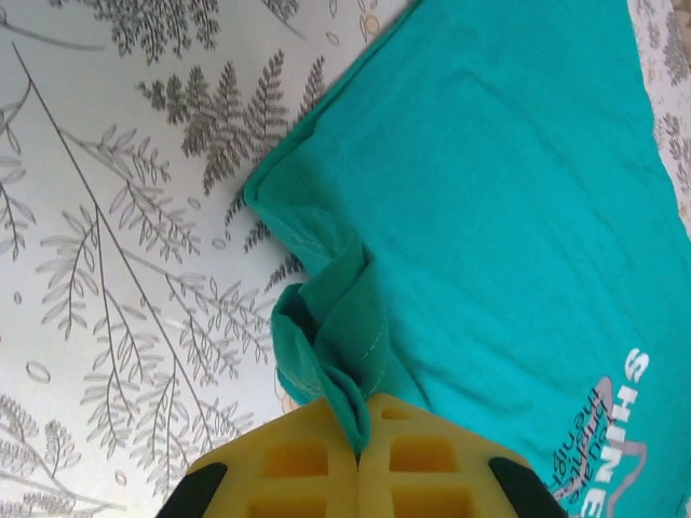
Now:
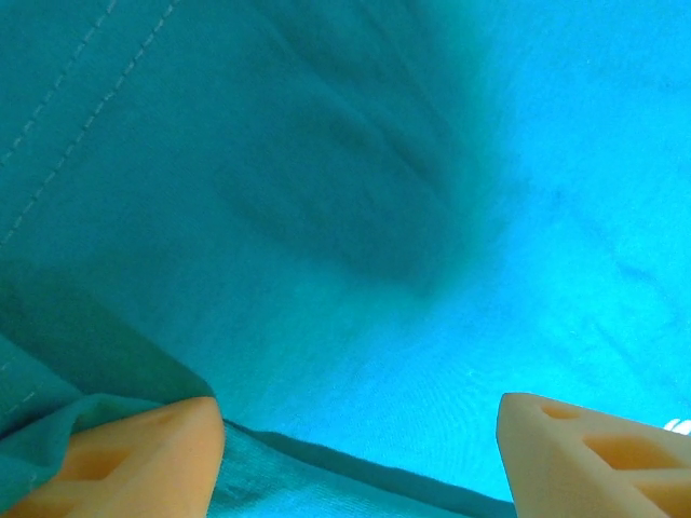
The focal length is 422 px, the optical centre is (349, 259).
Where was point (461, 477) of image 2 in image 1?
out of view
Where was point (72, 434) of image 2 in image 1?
on the gripper
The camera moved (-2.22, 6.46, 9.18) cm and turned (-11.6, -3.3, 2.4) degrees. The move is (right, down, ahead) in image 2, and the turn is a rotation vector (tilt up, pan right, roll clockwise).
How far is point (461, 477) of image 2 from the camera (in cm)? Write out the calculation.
Match in image 1: out of view, so can't triangulate
Depth ≈ 14.2 cm
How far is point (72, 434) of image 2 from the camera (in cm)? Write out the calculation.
Match in image 1: it moves with the camera, so can't triangulate
Depth ≈ 7.4 cm
